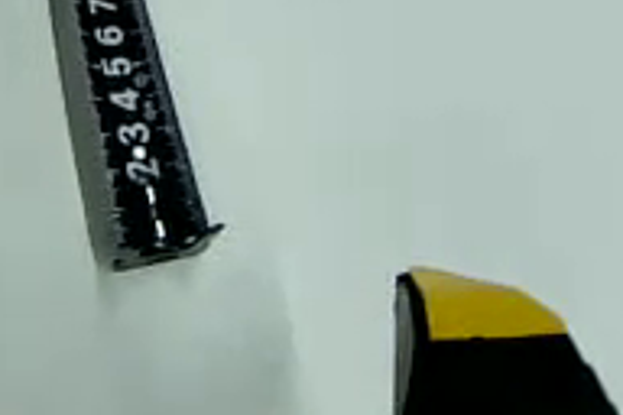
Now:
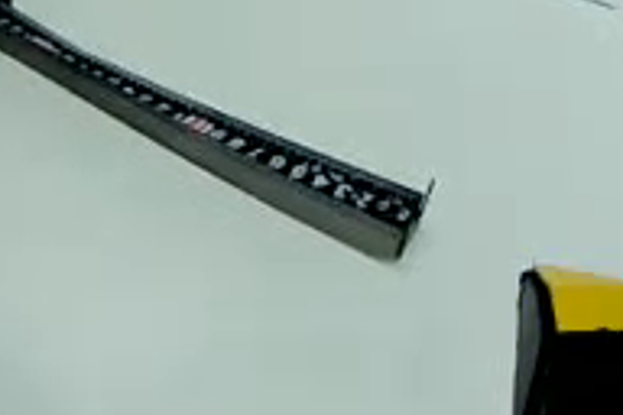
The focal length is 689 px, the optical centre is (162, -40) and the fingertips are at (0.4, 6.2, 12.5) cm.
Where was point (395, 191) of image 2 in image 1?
[185, 191]
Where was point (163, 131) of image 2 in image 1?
out of view
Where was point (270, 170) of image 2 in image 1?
[91, 42]
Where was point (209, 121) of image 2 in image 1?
out of view
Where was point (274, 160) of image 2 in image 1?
[108, 30]
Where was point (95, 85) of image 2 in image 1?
out of view
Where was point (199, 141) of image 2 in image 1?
out of view
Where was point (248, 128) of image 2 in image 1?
out of view
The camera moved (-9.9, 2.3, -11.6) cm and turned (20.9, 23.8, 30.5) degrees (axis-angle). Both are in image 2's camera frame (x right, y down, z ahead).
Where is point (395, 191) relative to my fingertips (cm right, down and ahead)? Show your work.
In image 1: (185, 191)
Lens distortion: noticeable, but triangulation still works here
With the camera's turn undone = (185, 191) rotated by (-20.9, -23.8, -30.5) degrees = (100, 558)
Shift in y = 558 - 191 = 367 px
Pixels from centre = 558 - (-40) = 598 px
Depth = (focal length * move down - pixels from centre * move ahead) / shift = (689 * 2.3 - 598 * (-11.6)) / 367 = (1584.7 - (-6936.8)) / 367 = 8521.5 / 367 = 23.2 cm
Right of the camera ~ 8.5 cm
Down from the camera ~ 8.5 cm
From the fingertips = (right, down, depth) - fingertips = (8.5, 8.5, 23.2) - (0.4, 6.2, 12.5) = (8.1, 2.3, 10.7) cm
Would the fingertips close on that exact spot? no
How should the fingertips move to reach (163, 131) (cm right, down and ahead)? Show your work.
In image 1: out of view, so can't triangulate
Depth by eye ~ 28.8 cm
Right of the camera ~ 0.1 cm
Down from the camera ~ 7.3 cm
From the fingertips = (right, down, depth) - fingertips = (0.1, 7.3, 28.8) - (0.4, 6.2, 12.5) = (-0.3, 1.1, 16.3) cm
Would the fingertips close on that exact spot? no
